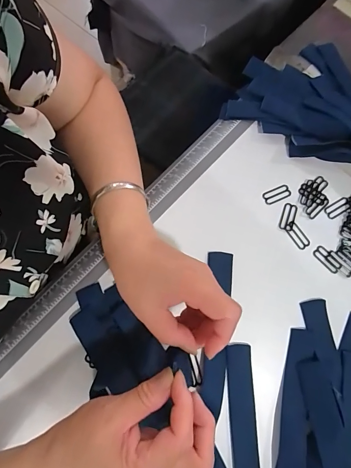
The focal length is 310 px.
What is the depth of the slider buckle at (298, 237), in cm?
34.7
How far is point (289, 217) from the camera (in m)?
0.349
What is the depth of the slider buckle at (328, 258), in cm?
34.1
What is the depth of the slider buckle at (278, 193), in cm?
35.6
